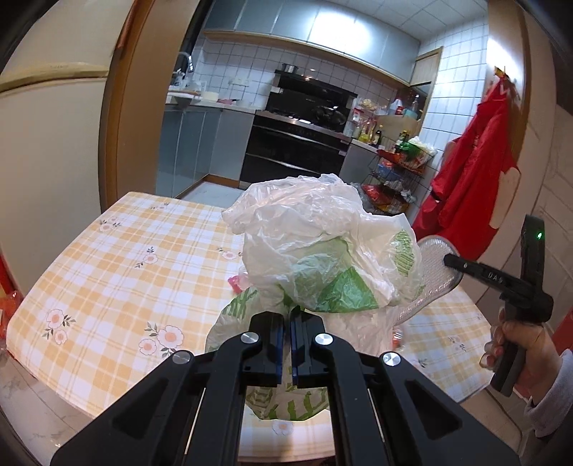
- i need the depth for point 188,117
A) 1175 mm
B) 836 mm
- A
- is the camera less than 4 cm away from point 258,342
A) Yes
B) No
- B
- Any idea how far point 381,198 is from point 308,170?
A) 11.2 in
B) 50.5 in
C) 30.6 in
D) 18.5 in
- C
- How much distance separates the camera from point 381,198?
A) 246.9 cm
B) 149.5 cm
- B
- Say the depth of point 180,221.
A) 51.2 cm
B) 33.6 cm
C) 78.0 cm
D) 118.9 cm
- A
